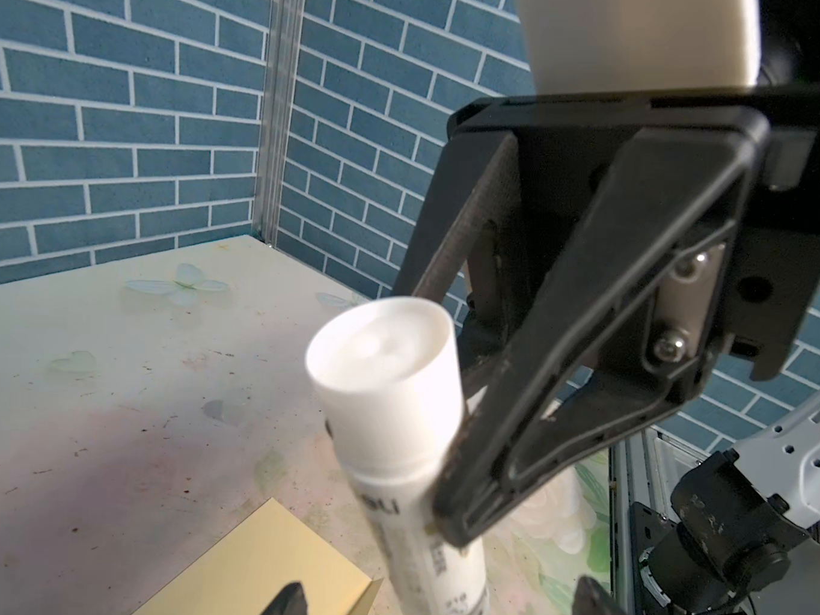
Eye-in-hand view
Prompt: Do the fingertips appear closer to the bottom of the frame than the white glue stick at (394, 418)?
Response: Yes.

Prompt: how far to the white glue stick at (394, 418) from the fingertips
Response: 0.056 m.

